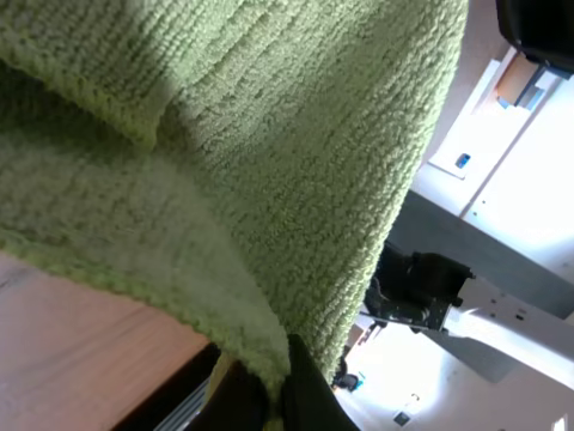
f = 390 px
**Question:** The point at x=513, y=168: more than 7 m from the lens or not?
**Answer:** No

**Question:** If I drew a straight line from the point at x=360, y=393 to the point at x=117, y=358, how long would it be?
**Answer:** About 4.23 m

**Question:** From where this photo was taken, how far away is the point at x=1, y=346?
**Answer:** About 0.14 m

